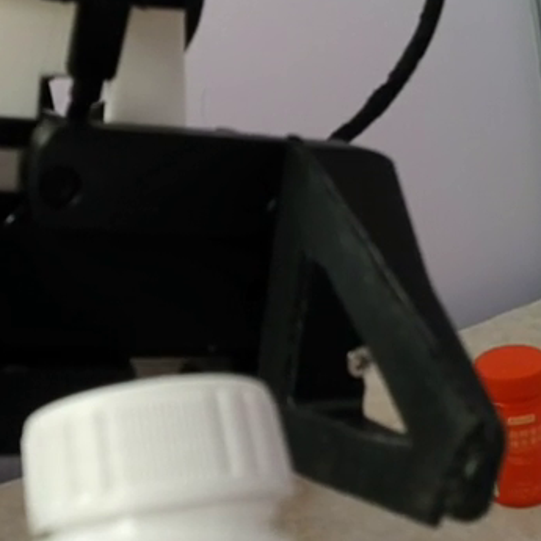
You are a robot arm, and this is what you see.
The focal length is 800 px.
Say the depth of the white cap at pixel (167, 442). Roughly is fine. Write numbers in words.
eight centimetres
How long is the white cap at pixel (167, 442) at its longest point? Roughly is fine. Write numbers in words.
three centimetres
Which of these is closer to the viewer: the white bottle at pixel (159, 479) or the orange bottle at pixel (515, 377)?
the white bottle
